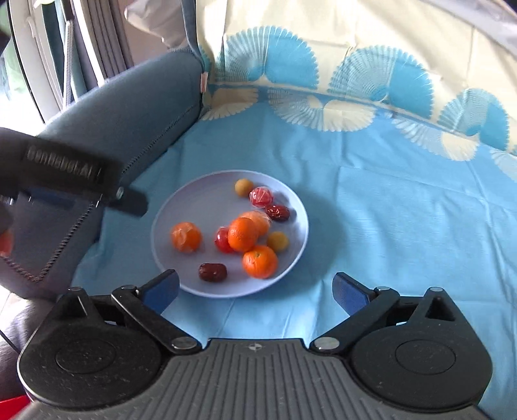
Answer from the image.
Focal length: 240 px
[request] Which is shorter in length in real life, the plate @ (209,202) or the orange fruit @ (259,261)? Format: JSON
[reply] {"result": "orange fruit"}
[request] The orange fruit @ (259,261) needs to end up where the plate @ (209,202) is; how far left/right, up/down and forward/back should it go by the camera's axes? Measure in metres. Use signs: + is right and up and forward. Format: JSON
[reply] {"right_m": -0.072, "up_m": 0.070, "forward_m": 0.089}
